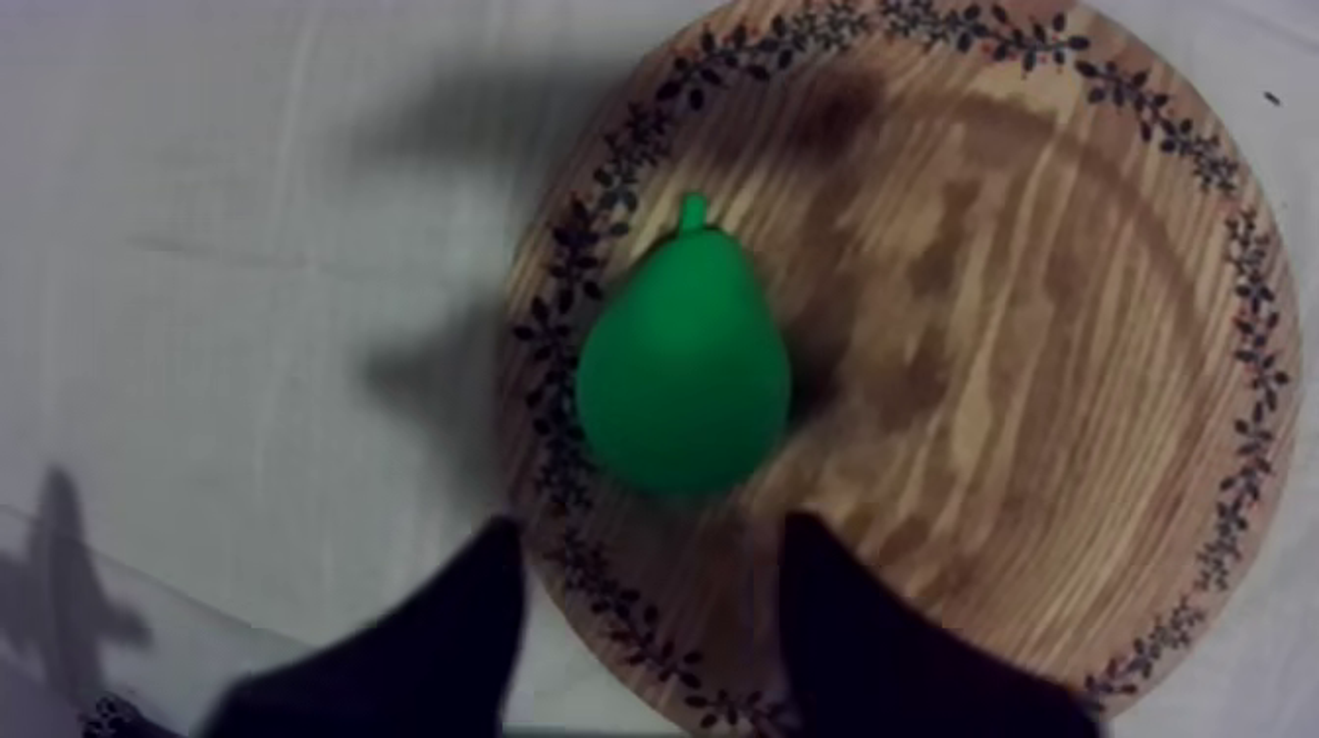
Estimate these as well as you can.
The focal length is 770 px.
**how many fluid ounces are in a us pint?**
16 fluid ounces

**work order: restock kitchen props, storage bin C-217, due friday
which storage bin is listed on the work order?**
the storage bin is C-217.

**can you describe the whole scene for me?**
a green toy-looking pear sits on a round wooden board or plate with a leafy vine pattern around its rim. the board rests on a pale cloth-like surface with some soft shadows on it. two dark gripper fingers reach in from the bottom of the view.

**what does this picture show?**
it shows a green pear on a round wood-grain plate with a leafy border, with a dark gripper's fingers just below it.

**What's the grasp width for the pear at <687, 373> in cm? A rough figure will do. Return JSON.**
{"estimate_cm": 6}

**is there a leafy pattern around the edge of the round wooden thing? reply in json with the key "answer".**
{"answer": "yes"}

